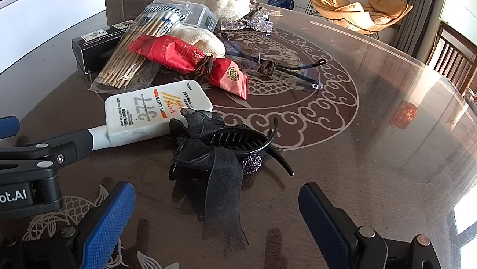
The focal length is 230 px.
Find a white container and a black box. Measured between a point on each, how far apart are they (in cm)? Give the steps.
White container: at (136, 115), depth ≈ 16.1 cm
Black box: at (94, 47), depth ≈ 21.9 cm
Gap across the image ≈ 11.2 cm
Depth gap = 21.9 - 16.1 = 5.8 cm
Straight-line distance = √(gap across the image² + depth gap²) = √(11.2² + 5.8²) = 12.6 cm
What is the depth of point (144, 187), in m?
0.141
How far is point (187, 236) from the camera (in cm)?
12.0
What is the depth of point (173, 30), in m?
0.218
